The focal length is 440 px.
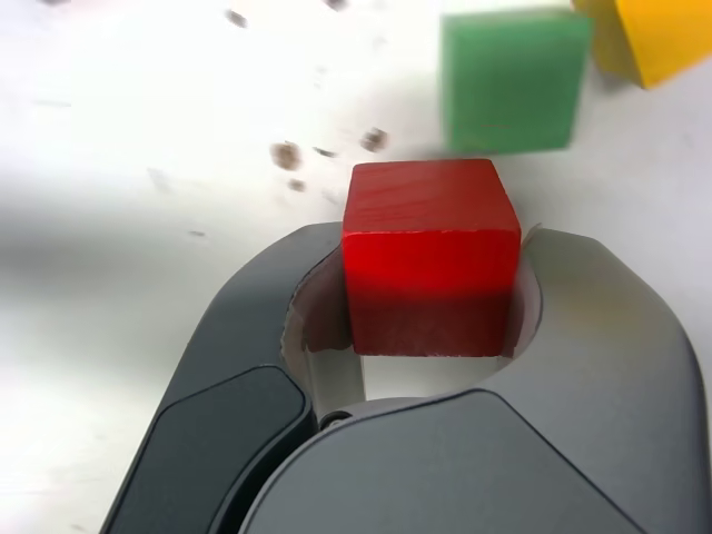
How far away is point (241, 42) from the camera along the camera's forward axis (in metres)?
0.169

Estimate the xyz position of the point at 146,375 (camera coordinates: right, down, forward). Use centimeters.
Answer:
(-13.8, 7.2, 28.9)

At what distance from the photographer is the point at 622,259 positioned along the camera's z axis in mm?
212

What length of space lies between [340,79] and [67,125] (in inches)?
4.94

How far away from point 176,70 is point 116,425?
0.889ft

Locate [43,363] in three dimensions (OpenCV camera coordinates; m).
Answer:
(-0.208, 0.064, 0.289)

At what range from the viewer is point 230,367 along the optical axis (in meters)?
0.076

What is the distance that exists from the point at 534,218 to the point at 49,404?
350 millimetres

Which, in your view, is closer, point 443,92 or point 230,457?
point 230,457

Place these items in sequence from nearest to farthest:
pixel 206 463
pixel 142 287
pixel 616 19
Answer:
pixel 206 463
pixel 616 19
pixel 142 287

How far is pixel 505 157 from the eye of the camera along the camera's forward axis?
0.618 feet

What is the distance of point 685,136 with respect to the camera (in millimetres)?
177

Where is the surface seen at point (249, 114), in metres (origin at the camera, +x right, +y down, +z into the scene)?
(-0.044, -0.066, 0.185)

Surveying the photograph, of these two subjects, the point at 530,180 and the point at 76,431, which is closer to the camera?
the point at 530,180

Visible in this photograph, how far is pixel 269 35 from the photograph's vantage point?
167 millimetres

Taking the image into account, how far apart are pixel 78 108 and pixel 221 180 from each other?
0.221ft

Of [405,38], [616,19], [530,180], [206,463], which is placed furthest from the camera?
[530,180]

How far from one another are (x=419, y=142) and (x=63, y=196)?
0.578 ft

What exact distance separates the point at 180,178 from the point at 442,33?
5.14 inches

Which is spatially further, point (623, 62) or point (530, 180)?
point (530, 180)

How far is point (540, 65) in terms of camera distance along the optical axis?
13.0 centimetres

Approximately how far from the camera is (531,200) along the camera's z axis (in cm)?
19.9

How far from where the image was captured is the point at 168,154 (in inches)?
7.79
